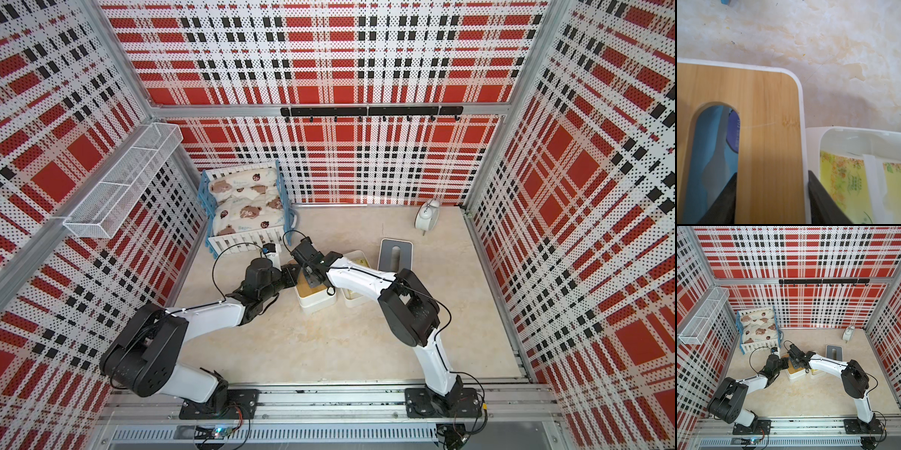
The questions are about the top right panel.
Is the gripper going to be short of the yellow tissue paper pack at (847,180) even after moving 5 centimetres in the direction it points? nope
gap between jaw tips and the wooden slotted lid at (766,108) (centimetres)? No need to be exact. 5
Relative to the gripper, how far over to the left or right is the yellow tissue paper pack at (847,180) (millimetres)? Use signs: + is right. 77
